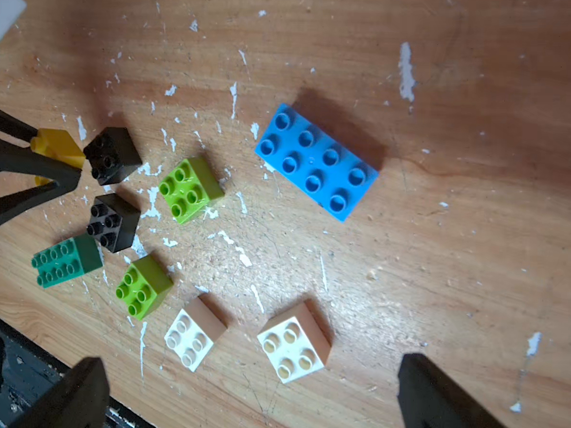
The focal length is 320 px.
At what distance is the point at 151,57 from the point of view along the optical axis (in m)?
0.224

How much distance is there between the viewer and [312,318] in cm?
21.2

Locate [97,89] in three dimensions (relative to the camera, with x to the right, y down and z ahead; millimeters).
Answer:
(-156, -97, 247)

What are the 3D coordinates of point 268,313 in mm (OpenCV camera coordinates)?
(-13, 63, 228)

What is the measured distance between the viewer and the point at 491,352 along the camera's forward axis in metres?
0.183

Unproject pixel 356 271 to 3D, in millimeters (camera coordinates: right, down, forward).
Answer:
(41, 31, 201)

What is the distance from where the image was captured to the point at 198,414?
26.6 centimetres

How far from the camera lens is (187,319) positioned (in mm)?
229

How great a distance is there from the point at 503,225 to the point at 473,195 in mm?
19

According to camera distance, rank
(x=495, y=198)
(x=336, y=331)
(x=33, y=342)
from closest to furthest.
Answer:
1. (x=495, y=198)
2. (x=336, y=331)
3. (x=33, y=342)

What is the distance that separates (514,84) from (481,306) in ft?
0.337

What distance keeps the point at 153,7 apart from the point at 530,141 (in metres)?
0.241

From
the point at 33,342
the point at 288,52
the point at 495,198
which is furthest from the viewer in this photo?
the point at 33,342

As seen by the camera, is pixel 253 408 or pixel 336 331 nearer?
pixel 336 331

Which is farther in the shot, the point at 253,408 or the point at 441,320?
the point at 253,408

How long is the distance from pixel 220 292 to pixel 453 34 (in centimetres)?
20.3

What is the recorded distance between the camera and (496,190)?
169mm

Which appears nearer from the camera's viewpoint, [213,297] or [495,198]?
[495,198]

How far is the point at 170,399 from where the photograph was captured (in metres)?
0.274

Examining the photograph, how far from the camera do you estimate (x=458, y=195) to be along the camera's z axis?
175 mm

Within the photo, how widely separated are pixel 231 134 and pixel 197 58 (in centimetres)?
5.5

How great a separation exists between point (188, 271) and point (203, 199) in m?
0.067

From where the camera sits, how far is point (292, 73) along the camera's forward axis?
192mm
